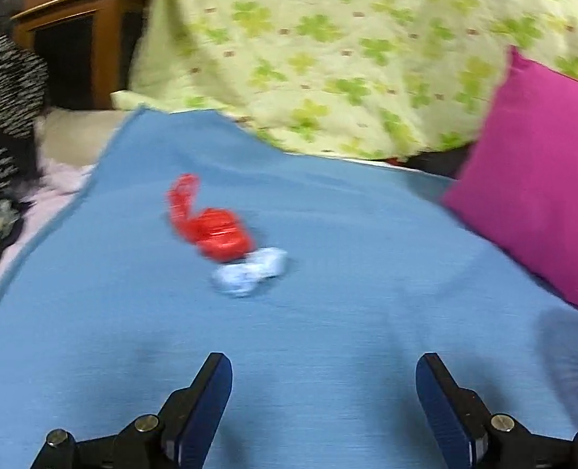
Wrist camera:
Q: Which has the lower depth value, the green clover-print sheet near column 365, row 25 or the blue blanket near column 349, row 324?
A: That's the blue blanket.
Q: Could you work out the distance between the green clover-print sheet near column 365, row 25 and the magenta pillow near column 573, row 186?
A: Roughly 78.9 centimeters.
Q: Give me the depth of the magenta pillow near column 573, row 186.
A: 35.3 centimeters or so.
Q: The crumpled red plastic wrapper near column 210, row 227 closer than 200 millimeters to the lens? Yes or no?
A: no
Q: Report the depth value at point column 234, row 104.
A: Its depth is about 85.2 centimeters.
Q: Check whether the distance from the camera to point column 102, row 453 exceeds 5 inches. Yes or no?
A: no
